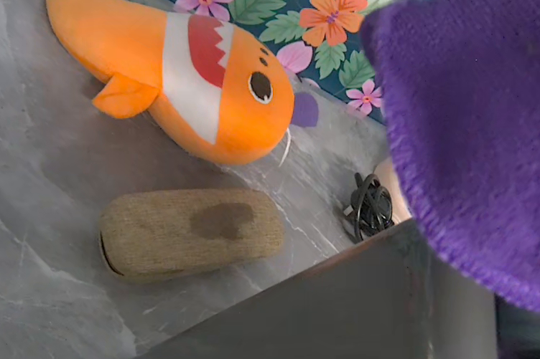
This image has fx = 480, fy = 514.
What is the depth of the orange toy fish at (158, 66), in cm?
35.3
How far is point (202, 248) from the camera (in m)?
0.37
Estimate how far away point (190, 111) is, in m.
0.36
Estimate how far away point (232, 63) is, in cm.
36.3
